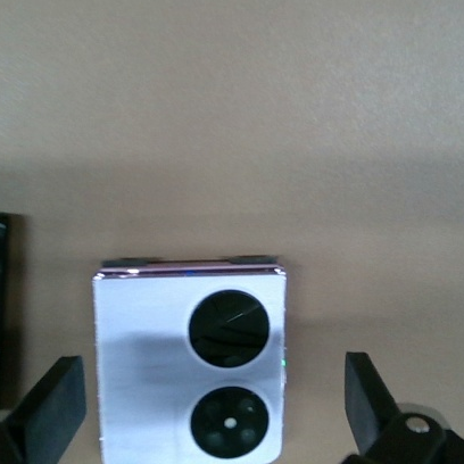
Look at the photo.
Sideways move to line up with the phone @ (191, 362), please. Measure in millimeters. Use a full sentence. The left/right gap between the gripper fingers and the phone @ (191, 362) measures 10 millimeters left.
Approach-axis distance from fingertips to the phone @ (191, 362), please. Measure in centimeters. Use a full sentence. Projected onto the approach axis, the distance from the fingertips to the phone @ (191, 362) comes to 0.8 centimeters.
